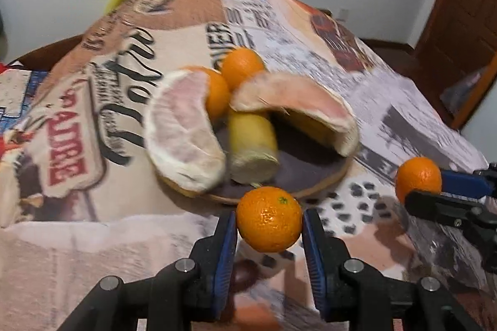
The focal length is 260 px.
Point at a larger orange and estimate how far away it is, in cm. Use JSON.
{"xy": [269, 217], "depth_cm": 11.1}
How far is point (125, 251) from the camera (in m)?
0.145
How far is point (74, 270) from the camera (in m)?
0.124
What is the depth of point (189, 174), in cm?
15.3
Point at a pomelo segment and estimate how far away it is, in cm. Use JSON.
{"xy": [183, 147], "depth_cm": 16.3}
